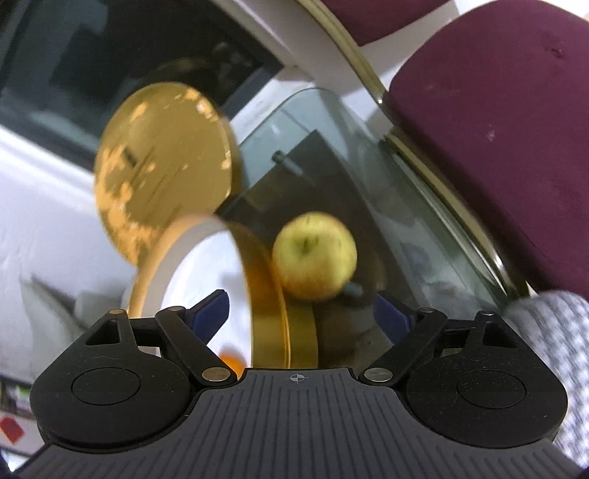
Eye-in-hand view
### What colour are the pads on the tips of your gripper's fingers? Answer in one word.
Blue

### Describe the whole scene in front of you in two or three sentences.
A yellowish-green apple sits on a dark mat on a glass surface, next to a gold rounded container with a white interior and a worn gold round piece. Dark red padded seats with a gold-coloured metal frame are on the right, along with some grey textured fabric. My black gripper with two blue-tipped fingers is at the bottom of the view.

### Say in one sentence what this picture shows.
It shows your black gripper reaching towards an apple and shiny gold rounded containers on a glass surface, beside dark red padded seats.

### Determine the additional camera distance of the spot at (380, 131) over the gold box at pixel (280, 317). (Unit: inches) Digits only.
5.6

### Tell me the distance from the camera to the apple at pixel (315, 256). (Unit: inches) Digits only.
9.0

### Tell me how far it is between the apple at pixel (315, 256) and the spot at (312, 348). (Unit: inches) Digits only.
3.6

